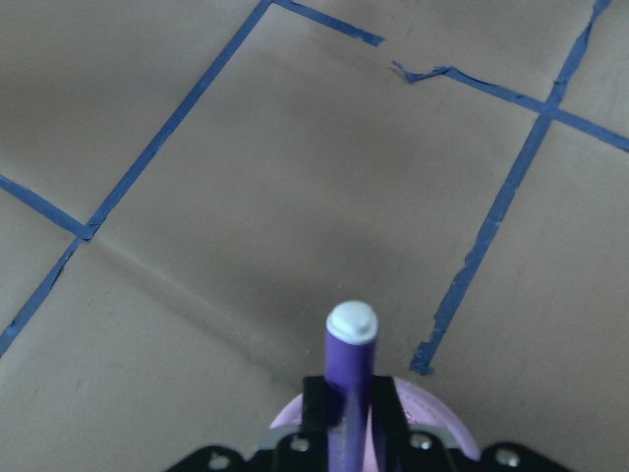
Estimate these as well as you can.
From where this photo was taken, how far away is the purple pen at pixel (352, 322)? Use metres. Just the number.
0.137
